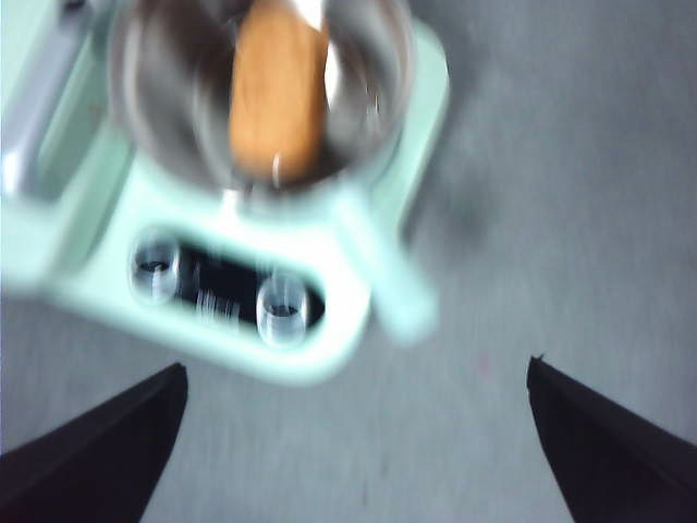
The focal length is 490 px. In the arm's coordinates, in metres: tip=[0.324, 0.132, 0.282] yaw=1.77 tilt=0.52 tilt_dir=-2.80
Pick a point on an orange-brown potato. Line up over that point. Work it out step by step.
Orange-brown potato: at (278, 89)
Spot straight below the gripper: (382, 346)
Offset right in the image ≈ -0.051 m
Offset up in the image ≈ 0.134 m
Image right, in the arm's axes = (cos(yaw), sin(yaw)) = (cos(1.77), sin(1.77)) = (-0.198, 0.980)
Image up, in the arm's axes = (-sin(yaw), cos(yaw)) = (-0.980, -0.198)
Move = offset right × image right + offset up × image up = -0.051 × (-0.198, 0.980) + 0.134 × (-0.980, -0.198) = (-0.121, -0.077) m
New position = tip + move = (0.324, 0.132) + (-0.121, -0.077) = (0.203, 0.055) m
Distance to move = √((-0.121)² + (-0.077)²) = 0.143 m
Lined up already (within 0.02 m)? 0.143 ≥ 0.02, so no
